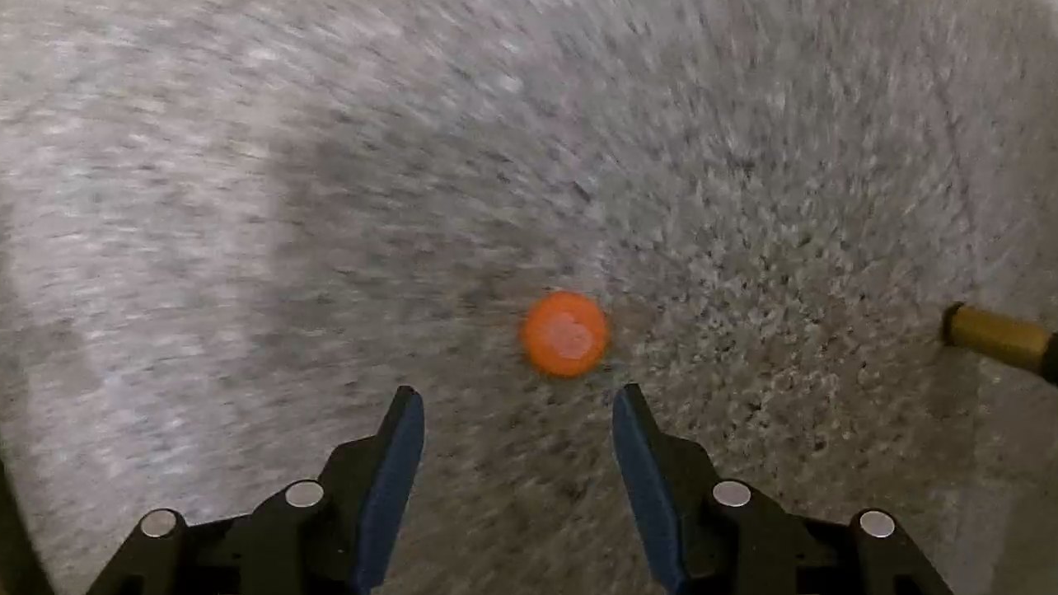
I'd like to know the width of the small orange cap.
3 cm
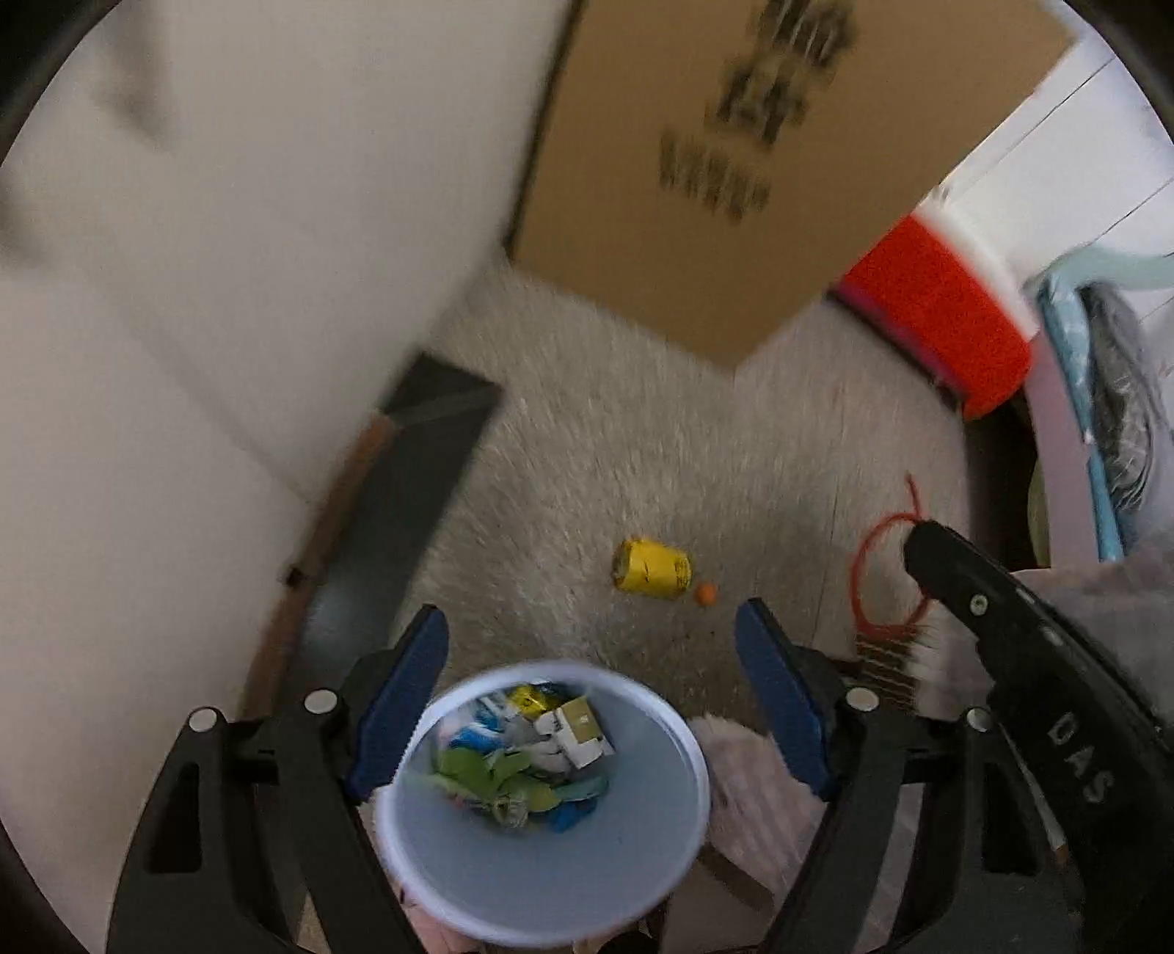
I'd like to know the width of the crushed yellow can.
7 cm
